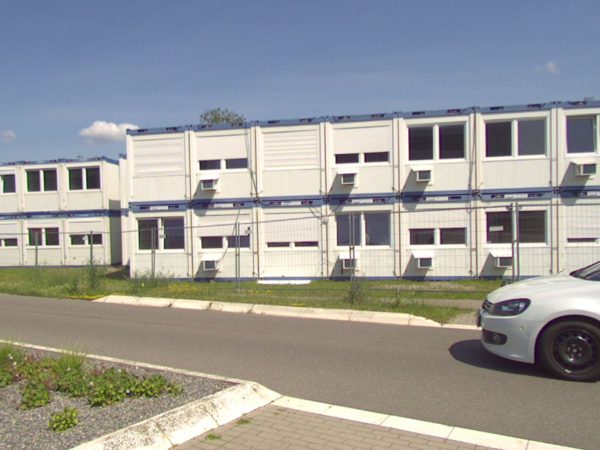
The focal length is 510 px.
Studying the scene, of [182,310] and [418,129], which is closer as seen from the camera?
[182,310]

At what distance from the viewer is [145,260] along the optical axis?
730 inches

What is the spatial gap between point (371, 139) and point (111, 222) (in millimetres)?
15147

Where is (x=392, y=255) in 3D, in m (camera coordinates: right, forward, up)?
(3.10, 17.92, -1.02)

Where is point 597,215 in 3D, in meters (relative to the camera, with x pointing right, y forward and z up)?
(9.34, 17.48, 0.29)

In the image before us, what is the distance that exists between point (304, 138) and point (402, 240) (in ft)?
15.7

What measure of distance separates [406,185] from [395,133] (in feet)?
5.76

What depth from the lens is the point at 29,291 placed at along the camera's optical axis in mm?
12837

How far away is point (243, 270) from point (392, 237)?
528cm

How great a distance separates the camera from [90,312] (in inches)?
384

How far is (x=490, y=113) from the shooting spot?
17670mm

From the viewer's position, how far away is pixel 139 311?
385 inches

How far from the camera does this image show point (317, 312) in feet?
30.3

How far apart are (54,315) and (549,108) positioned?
15940mm

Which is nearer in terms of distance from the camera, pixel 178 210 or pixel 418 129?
pixel 178 210

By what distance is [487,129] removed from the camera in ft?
58.2

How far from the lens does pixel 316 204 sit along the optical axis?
18066mm

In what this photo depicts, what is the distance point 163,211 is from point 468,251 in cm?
1066

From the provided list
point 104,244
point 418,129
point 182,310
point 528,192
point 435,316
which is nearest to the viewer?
point 435,316

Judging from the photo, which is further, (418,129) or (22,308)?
(418,129)

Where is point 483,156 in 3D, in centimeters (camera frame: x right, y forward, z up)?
(594, 1769, 217)

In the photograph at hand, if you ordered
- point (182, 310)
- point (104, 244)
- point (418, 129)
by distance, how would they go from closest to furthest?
point (182, 310) → point (418, 129) → point (104, 244)

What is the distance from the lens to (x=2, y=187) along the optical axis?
85.7 feet
